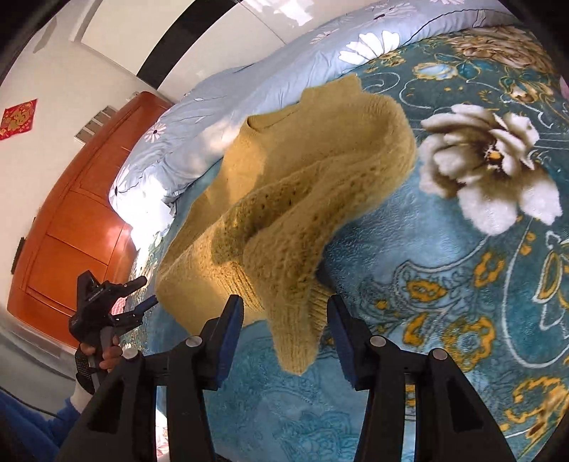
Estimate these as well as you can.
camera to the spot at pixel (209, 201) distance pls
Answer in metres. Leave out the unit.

0.42

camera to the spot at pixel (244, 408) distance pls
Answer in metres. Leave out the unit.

0.17

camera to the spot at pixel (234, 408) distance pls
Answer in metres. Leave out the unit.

0.18

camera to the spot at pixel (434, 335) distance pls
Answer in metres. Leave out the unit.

0.11

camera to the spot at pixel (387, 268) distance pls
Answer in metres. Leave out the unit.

0.15

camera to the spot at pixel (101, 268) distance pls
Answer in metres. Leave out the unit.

0.72

